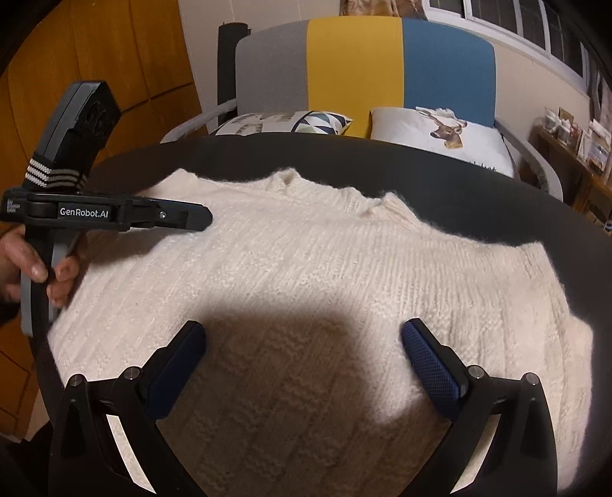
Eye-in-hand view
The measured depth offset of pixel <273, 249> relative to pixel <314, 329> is 0.04 metres.
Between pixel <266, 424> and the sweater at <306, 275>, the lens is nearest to pixel <266, 424>.
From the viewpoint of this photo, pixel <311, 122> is 0.69 metres away.
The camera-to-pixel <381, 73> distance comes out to 0.64 metres.
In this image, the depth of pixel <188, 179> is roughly 0.23 metres.
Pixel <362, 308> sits 0.11 metres from the camera.
